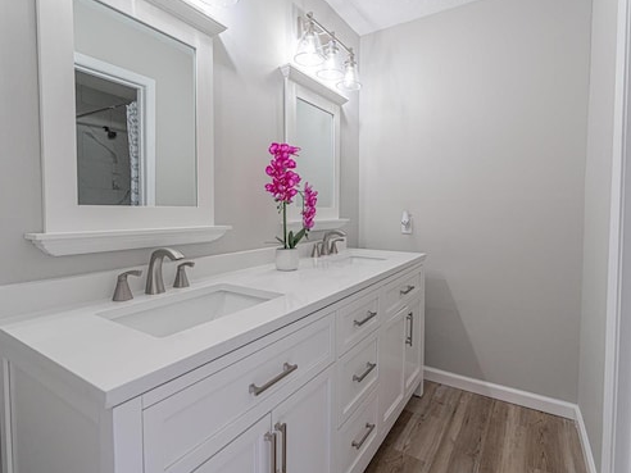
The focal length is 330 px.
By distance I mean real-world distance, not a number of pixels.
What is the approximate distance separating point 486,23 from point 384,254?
1503 mm

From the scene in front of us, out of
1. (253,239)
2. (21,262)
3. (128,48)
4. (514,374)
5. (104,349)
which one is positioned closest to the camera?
(104,349)

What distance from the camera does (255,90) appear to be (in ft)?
4.89

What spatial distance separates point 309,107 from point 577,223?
5.17ft

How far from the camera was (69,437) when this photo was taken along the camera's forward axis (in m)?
0.63

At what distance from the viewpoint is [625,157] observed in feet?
3.30

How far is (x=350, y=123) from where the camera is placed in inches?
90.8

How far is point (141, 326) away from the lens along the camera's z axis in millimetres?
977

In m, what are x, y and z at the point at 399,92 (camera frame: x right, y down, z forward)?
(0.57, -0.99, 2.24)

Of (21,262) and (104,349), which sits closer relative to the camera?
(104,349)

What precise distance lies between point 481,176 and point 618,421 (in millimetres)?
1330

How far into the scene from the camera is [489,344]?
206 cm

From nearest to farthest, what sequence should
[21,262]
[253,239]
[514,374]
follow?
[21,262], [253,239], [514,374]

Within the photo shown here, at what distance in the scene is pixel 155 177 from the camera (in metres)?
1.12

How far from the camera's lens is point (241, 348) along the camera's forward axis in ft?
2.47

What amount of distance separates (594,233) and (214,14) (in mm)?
1846

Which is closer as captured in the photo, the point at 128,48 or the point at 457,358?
the point at 128,48

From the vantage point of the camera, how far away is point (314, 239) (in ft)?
6.50

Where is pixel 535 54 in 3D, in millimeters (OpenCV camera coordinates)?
(1225, -1017, 1810)

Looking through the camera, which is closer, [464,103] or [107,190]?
[107,190]

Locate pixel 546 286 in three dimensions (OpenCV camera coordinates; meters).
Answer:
(1.29, 0.27, 1.87)

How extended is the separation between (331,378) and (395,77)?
200cm

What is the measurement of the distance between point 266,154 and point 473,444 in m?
1.72
